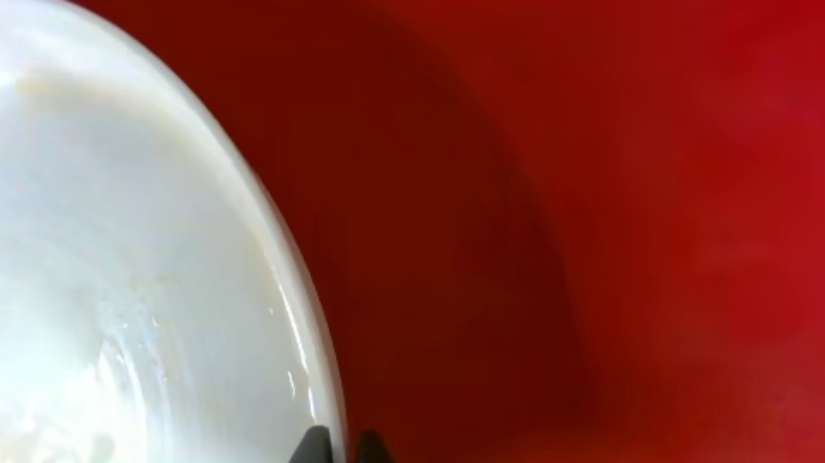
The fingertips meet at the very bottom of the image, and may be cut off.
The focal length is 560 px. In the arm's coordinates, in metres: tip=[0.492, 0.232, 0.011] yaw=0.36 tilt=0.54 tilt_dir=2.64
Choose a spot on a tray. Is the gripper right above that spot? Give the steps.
Tray: at (656, 203)
Going straight down, the gripper lands at: (368, 428)
Offset right in the image ≈ 0.048 m
Offset up in the image ≈ 0.043 m
Image right, in the arm's axes = (cos(yaw), sin(yaw)) = (cos(0.36), sin(0.36)) = (0.936, 0.352)
Image up, in the arm's axes = (-sin(yaw), cos(yaw)) = (-0.352, 0.936)
Move = offset right × image right + offset up × image up = 0.048 × (0.936, 0.352) + 0.043 × (-0.352, 0.936) = (0.030, 0.057) m
Goal = tip + move = (0.492, 0.232) + (0.030, 0.057) = (0.522, 0.289) m
Distance to move = √(0.030² + 0.057²) = 0.064 m
Lined up (within 0.02 m)? 0.064 ≥ 0.02, so no
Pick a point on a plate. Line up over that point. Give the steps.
Plate: at (55, 288)
Going straight down, the gripper lands at: (368, 428)
Offset right in the image ≈ -0.071 m
Offset up in the image ≈ 0.025 m
Image right, in the arm's axes = (cos(yaw), sin(yaw)) = (cos(0.36), sin(0.36)) = (0.936, 0.352)
Image up, in the arm's axes = (-sin(yaw), cos(yaw)) = (-0.352, 0.936)
Move = offset right × image right + offset up × image up = -0.071 × (0.936, 0.352) + 0.025 × (-0.352, 0.936) = (-0.075, -0.002) m
Goal = tip + move = (0.492, 0.232) + (-0.075, -0.002) = (0.417, 0.230) m
Distance to move = √((-0.075)² + (-0.002)²) = 0.075 m
Lined up to begin with (within 0.02 m)? 0.075 ≥ 0.02, so no
